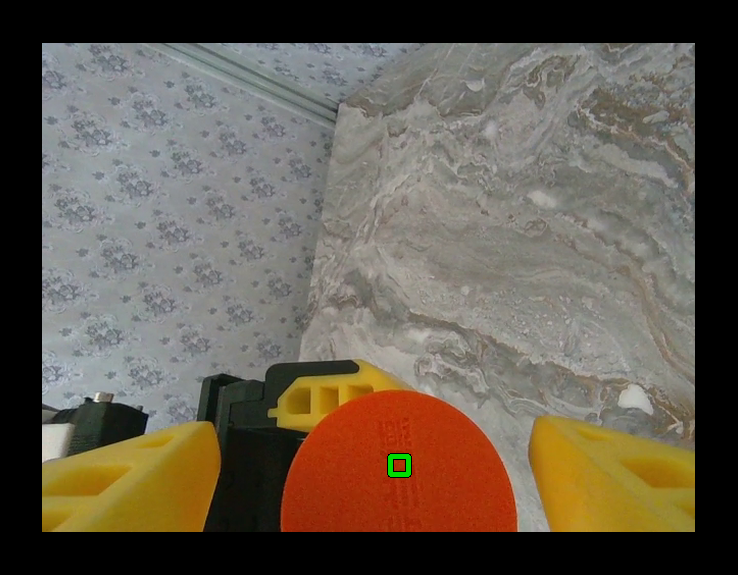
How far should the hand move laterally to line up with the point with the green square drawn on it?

Right: 0.5 centimetres.

